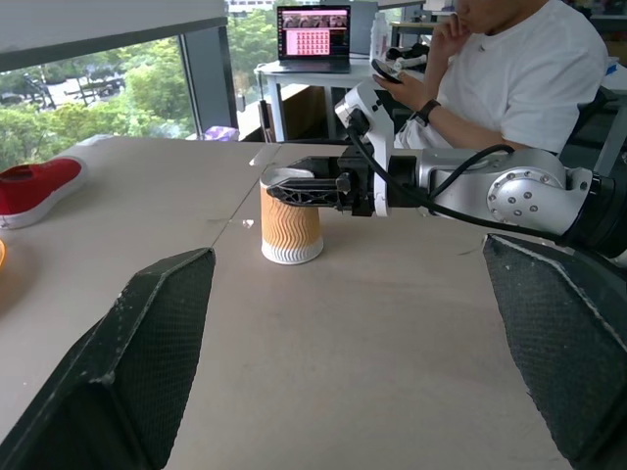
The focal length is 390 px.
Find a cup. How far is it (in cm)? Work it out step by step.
Location: (290, 229)
Edges: (262, 217), (318, 215)
Apparent size = √((318 − 262)² + (217 − 215)²) = 56 px
Real size ≈ 5.8 cm
Distance from the camera = focal length × real size ÷ apparent size = 390 × 5.8 ÷ 56 = 40.4 cm
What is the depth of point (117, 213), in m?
0.49
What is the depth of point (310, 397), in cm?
28.3
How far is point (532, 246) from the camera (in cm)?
8.3
